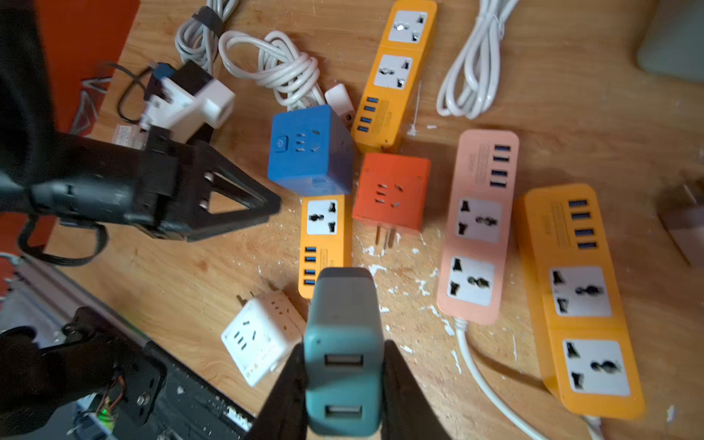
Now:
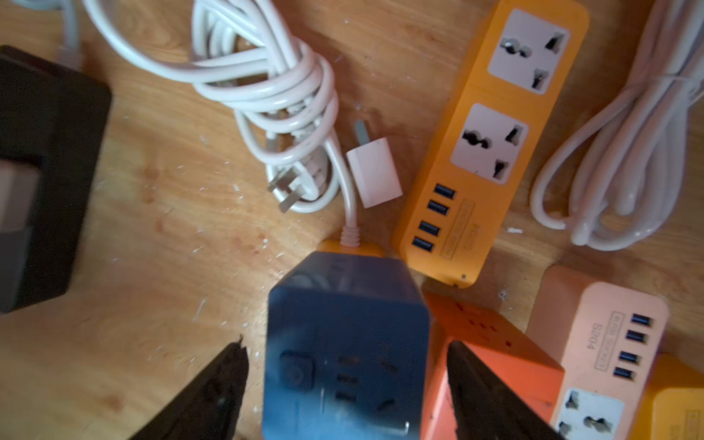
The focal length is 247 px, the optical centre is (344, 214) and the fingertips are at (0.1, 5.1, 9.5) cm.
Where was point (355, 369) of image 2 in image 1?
[303, 138]
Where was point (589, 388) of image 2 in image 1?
[475, 196]
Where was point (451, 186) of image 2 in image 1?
[375, 96]
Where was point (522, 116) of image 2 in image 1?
[408, 55]
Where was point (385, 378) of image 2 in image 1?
[314, 137]
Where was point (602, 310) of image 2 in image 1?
[473, 145]
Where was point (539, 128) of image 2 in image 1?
[418, 58]
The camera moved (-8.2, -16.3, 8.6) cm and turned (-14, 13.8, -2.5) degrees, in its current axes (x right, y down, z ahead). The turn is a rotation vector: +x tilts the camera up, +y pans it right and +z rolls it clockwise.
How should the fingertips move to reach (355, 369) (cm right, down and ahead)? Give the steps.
Same point in image 1: (303, 138)
Lens distortion: small
Corrected for the turn = (303, 138) rotated by (14, -13.8, 2.5) degrees = (234, 52)
Shift in y = 52 − 369 = -317 px
Pixels from centre = 52 − 214 = -162 px
Depth = (focal length × move down − pixels from centre × move ahead) ÷ shift = (247 × (-16.3) − (-162) × 8.6) ÷ (-317) = (-4026.1 − (-1393.2)) ÷ (-317) = -2632.9 ÷ (-317) = 8.3 cm
Right of the camera ≈ 0.4 cm
Down from the camera ≈ 4.9 cm
From the fingertips = (right, down, depth) − fingertips = (0.4, 4.9, 8.3) − (0.1, 5.1, 9.5) = (0.3, -0.2, -1.2) cm
Would the fingertips close on that exact spot? yes
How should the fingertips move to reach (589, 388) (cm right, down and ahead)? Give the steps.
Same point in image 1: (475, 196)
Lens distortion: small
Corrected for the turn = (475, 196) rotated by (14, -13.8, 2.5) degrees = (412, 142)
Shift in y = 142 − 388 = -246 px
Pixels from centre = 142 − 214 = -72 px
Depth = (focal length × move down − pixels from centre × move ahead) ÷ shift = (247 × (-16.3) − (-72) × 8.6) ÷ (-246) = (-4026.1 − (-619.2)) ÷ (-246) = -3406.9 ÷ (-246) = 13.8 cm
Right of the camera ≈ 13.7 cm
Down from the camera ≈ 9.1 cm
From the fingertips = (right, down, depth) − fingertips = (13.7, 9.1, 13.8) − (0.1, 5.1, 9.5) = (13.6, 4.0, 4.3) cm
Would the fingertips close on that exact spot? no
